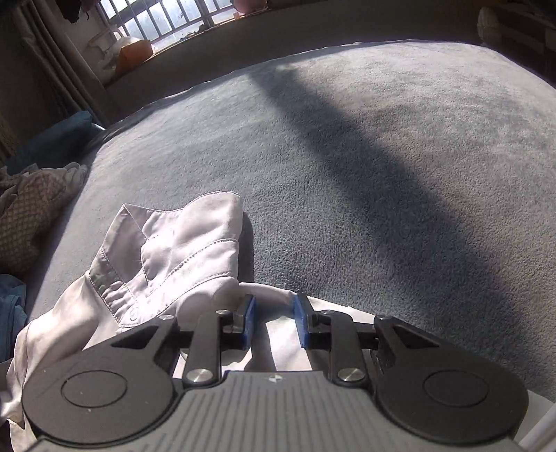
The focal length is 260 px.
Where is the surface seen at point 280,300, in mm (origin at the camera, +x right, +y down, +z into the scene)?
(2, 32, 129)

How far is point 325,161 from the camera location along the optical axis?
0.747 ft

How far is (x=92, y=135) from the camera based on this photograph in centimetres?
66.2

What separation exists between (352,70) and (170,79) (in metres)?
1.145

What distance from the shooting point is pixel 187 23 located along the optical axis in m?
1.318

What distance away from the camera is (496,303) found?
109 millimetres

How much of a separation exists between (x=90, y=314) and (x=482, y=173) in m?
0.368

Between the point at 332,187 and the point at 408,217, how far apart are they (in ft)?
0.216

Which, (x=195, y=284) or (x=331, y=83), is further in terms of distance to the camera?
(x=331, y=83)

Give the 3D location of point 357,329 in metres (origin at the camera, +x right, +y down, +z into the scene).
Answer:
(0.028, 0.031, 0.082)

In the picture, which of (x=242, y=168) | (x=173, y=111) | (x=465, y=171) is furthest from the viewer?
(x=173, y=111)

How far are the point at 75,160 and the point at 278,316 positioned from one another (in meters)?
0.833

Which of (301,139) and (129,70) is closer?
(301,139)

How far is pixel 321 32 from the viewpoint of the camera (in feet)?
3.008

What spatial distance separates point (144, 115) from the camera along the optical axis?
588mm

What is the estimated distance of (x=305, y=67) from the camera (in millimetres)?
426

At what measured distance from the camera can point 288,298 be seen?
12.8 cm

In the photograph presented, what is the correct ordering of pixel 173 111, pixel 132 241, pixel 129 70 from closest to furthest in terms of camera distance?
pixel 132 241 → pixel 173 111 → pixel 129 70

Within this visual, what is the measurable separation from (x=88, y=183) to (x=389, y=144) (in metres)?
0.551

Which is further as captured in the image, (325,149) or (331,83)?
(331,83)

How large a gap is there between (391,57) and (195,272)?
0.501 meters

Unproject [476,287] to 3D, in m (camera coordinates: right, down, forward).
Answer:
(0.120, 0.030, 0.121)

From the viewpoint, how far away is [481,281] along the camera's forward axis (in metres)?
0.121
